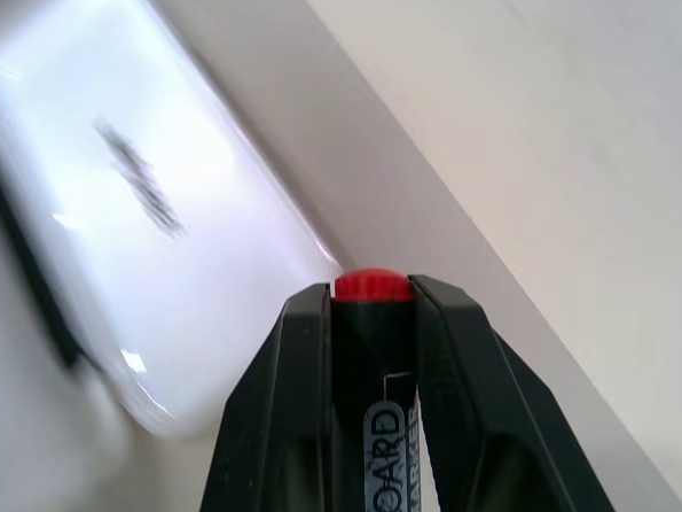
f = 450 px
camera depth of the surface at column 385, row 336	3.4 in.
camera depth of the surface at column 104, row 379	6.9 in.
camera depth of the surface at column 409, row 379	3.5 in.
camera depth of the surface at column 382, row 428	3.4 in.
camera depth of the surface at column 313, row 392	2.4 in.
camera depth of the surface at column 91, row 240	7.6 in.
